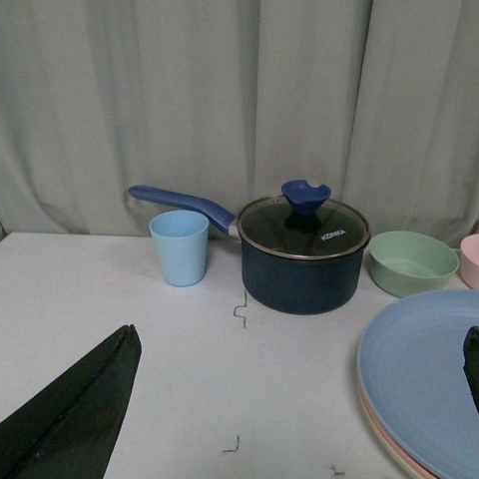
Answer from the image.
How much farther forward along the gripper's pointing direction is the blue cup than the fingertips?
35.5 cm
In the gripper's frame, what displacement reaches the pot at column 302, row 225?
right: 4.9 cm, down: 16.0 cm, forward: 37.0 cm
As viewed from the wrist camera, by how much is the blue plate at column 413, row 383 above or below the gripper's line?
down: 24.9 cm
